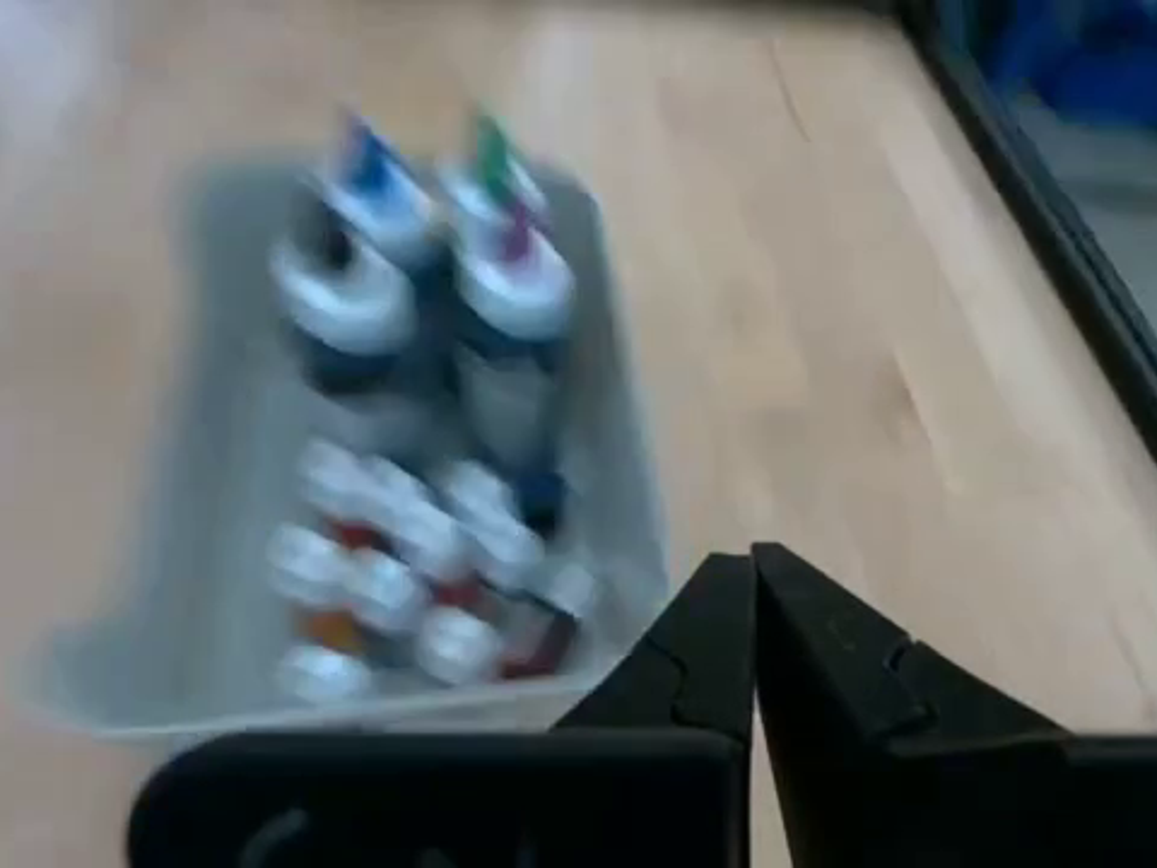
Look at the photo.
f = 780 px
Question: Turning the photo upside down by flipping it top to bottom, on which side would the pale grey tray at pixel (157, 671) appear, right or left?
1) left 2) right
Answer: 1

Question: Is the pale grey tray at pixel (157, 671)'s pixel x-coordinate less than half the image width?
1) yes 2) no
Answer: 1

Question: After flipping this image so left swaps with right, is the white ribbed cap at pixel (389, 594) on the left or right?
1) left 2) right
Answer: 2

